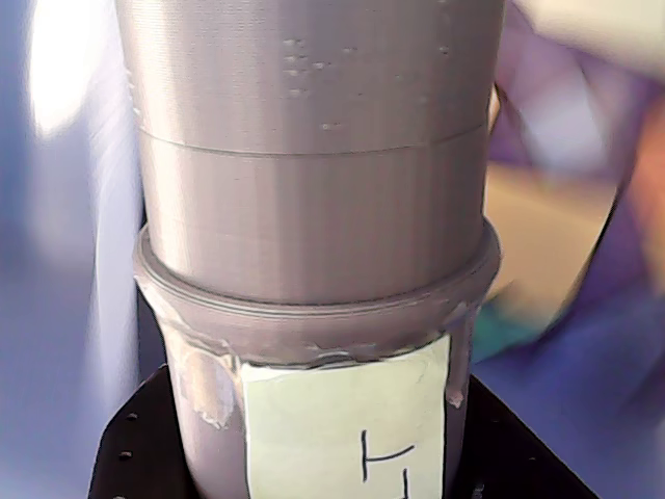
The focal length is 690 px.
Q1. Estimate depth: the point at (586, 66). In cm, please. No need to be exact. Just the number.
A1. 23

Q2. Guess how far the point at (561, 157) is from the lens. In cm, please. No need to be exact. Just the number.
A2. 25

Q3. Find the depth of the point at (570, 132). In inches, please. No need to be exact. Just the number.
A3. 10

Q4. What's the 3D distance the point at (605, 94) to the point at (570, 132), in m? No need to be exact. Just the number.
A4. 0.02

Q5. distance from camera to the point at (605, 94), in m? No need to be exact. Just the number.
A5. 0.23

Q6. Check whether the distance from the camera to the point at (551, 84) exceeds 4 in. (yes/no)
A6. yes

